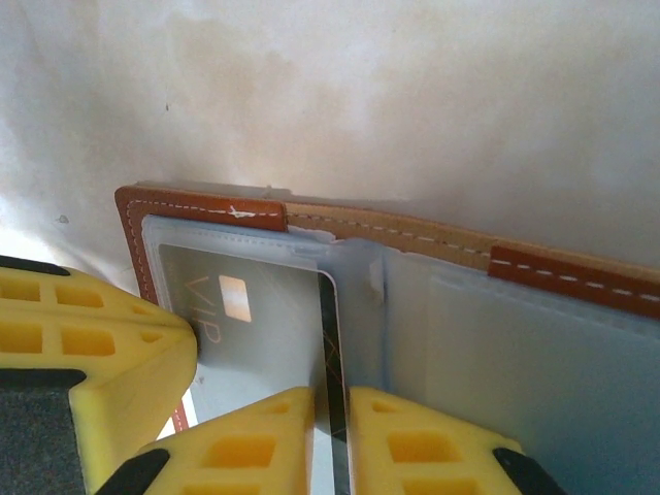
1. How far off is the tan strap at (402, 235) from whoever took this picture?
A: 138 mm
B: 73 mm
B: 73 mm
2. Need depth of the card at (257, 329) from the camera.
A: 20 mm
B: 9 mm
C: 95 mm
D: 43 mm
C: 95 mm
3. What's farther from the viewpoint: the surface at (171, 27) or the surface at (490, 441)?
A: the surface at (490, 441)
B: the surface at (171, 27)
B: the surface at (171, 27)
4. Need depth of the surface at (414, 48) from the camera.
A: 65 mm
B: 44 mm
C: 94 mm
A: 65 mm
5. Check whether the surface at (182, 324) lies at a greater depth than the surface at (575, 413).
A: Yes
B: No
A: Yes
